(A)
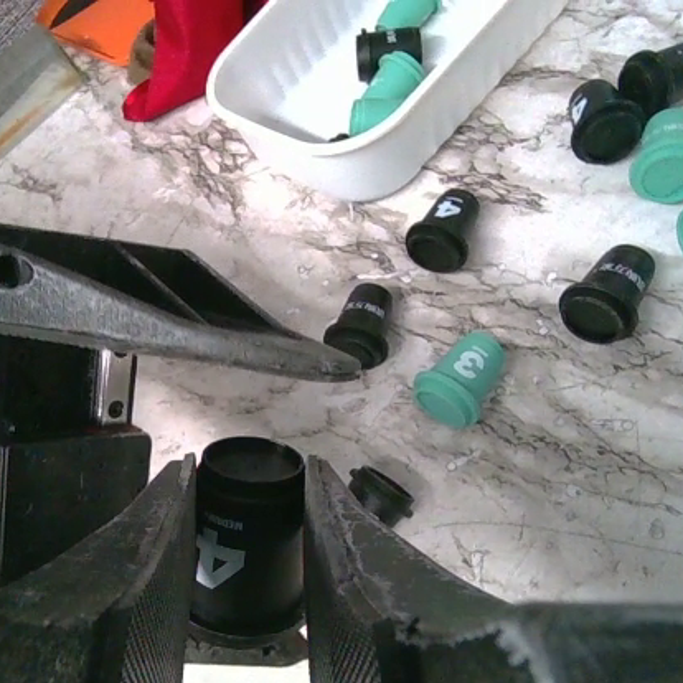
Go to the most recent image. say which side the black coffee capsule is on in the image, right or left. right
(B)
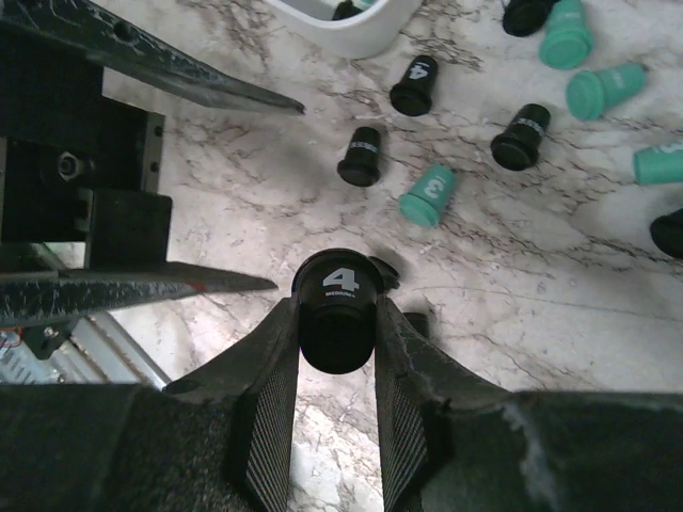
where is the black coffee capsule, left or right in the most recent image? right
